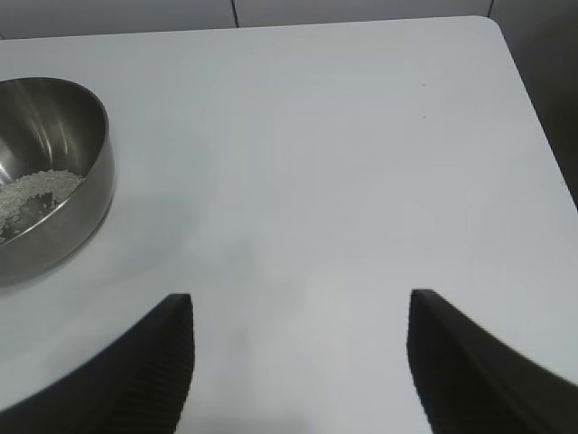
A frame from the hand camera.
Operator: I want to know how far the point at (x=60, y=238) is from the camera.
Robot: 0.34m
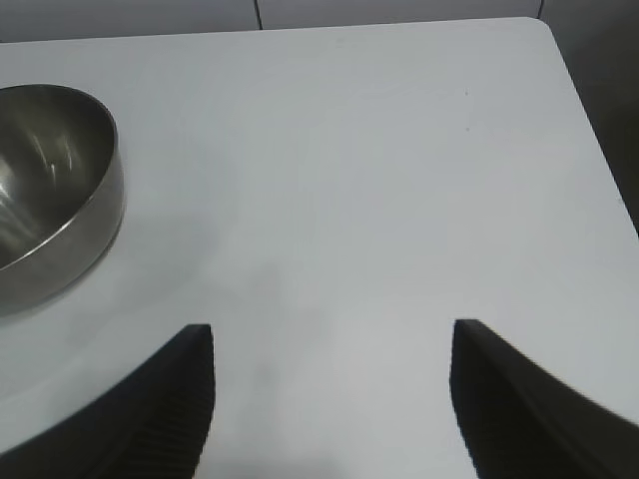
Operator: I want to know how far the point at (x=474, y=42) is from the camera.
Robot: 0.59m
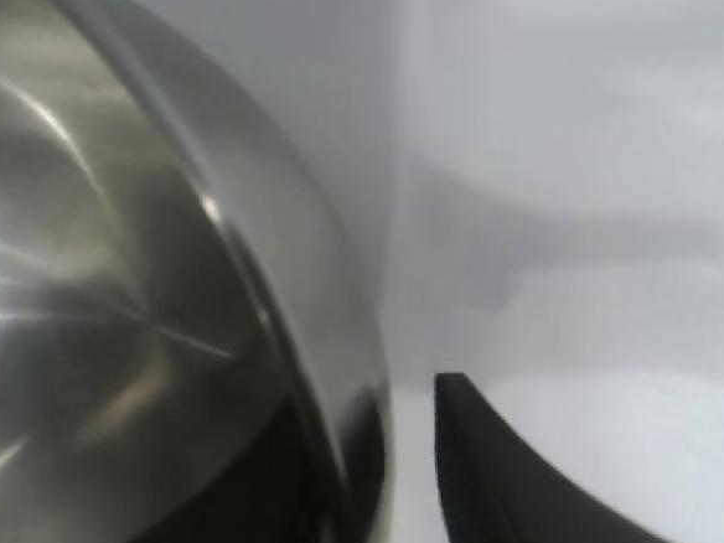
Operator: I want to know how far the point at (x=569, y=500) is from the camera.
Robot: 0.08m
